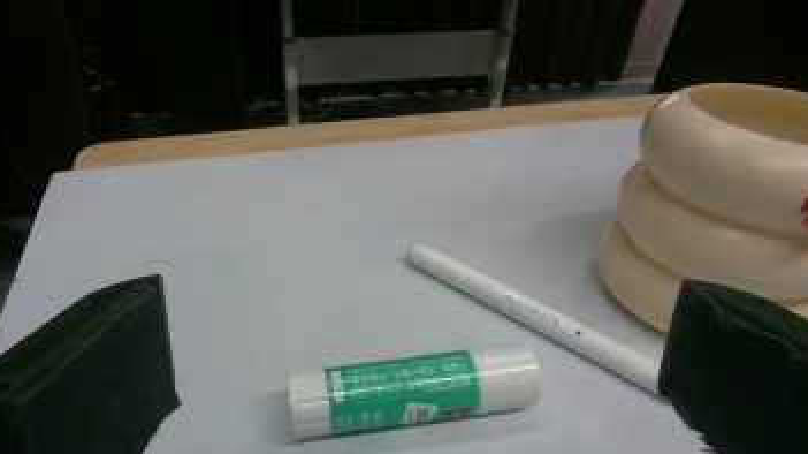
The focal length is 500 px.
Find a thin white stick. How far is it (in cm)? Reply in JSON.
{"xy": [532, 314], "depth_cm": 23.8}
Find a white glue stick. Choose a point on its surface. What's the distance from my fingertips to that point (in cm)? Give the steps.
Where the fingertips would meet: at (411, 310), depth ≈ 11.4 cm
White glue stick: at (415, 388), depth ≈ 18.6 cm
Forward = object depth − fingertip depth = 18.6 − 11.4 = 7.2 cm
Right of the fingertips ≈ 0.8 cm
Down from the fingertips ≈ 3.4 cm
Distance = √(forward² + right² + down²) = √(7.2² + 0.8² + 3.4²) = 8.0 cm
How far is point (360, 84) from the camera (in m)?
2.129
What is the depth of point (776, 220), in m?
0.187
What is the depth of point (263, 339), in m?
0.234
